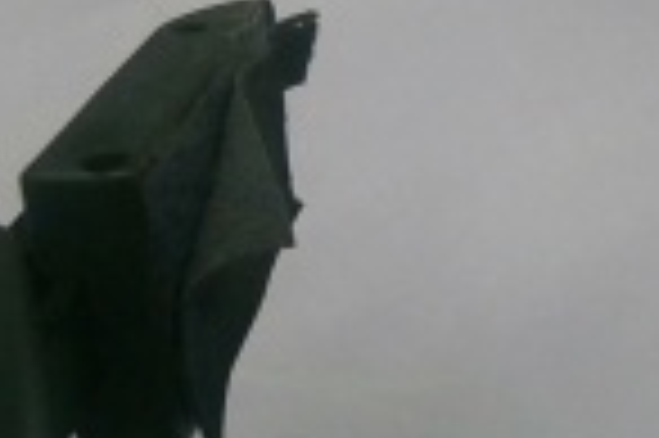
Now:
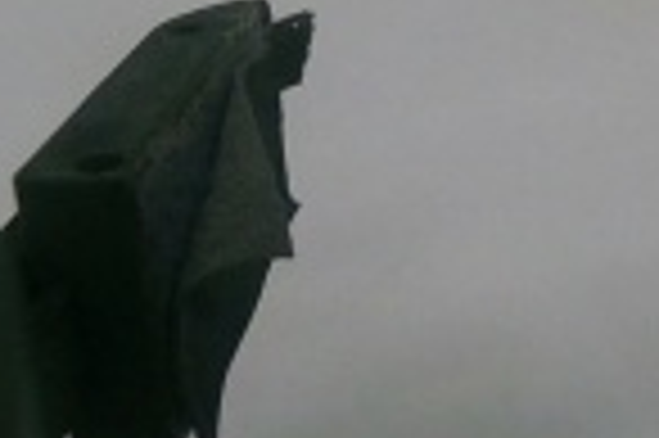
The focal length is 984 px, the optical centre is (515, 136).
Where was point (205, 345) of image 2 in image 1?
on the gripper
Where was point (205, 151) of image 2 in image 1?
on the gripper
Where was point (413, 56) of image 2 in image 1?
out of view
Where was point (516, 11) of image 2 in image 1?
out of view
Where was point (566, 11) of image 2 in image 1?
hidden
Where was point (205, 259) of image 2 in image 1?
on the gripper
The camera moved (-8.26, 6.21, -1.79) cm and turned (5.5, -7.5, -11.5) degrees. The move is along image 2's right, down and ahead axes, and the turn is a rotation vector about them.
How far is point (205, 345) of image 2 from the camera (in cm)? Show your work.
In image 1: it moves with the camera, so can't triangulate
Depth by eye ≈ 8.6 cm
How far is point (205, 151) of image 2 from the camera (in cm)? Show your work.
In image 1: it moves with the camera, so can't triangulate
Depth by eye ≈ 8.7 cm
